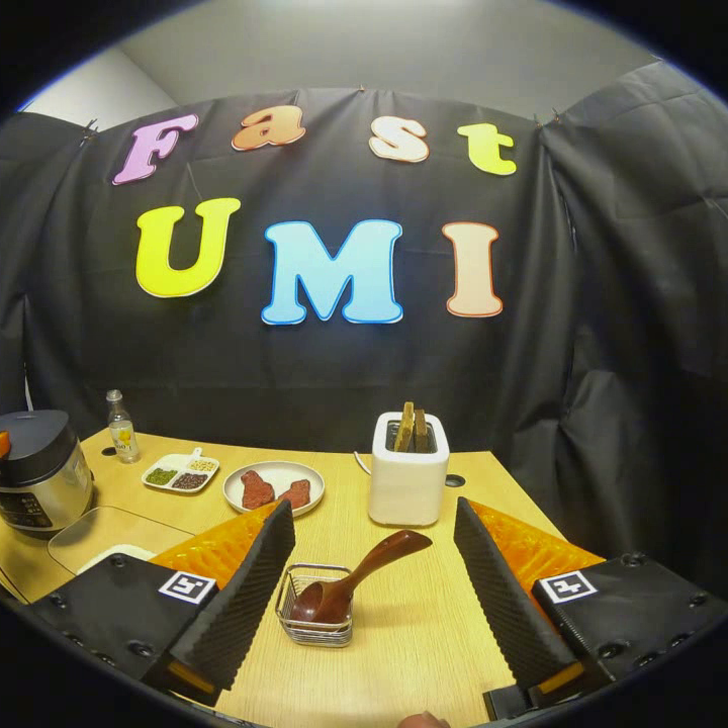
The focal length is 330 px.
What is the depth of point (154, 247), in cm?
68.5
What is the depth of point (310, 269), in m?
0.775
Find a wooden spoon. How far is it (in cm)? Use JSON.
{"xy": [358, 578], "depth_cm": 24.0}
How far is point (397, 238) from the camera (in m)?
0.782
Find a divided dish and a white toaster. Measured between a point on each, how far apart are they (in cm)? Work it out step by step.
Divided dish: pixel (180, 474), depth ≈ 57.6 cm
White toaster: pixel (410, 474), depth ≈ 46.2 cm
Difference across the image ≈ 48.1 cm
Depth difference = 57.6 - 46.2 = 11.4 cm
Distance = √(difference across the image² + depth difference²) = √(48.1² + 11.4²) = 49.4 cm
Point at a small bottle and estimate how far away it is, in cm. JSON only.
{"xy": [117, 425], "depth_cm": 56.4}
